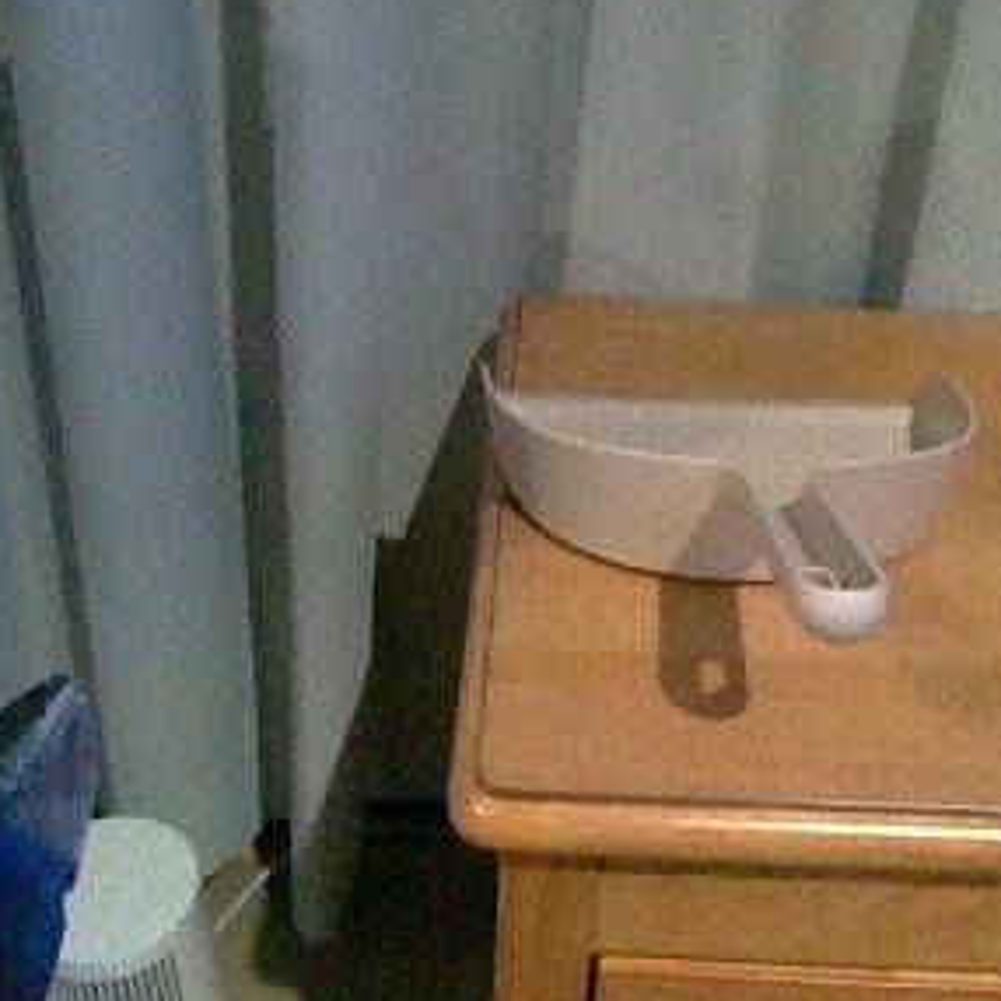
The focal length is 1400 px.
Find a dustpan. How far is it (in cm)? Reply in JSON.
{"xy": [687, 488], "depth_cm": 55.4}
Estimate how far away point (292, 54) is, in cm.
66.4
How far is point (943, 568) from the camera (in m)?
0.60
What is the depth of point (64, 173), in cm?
70.3
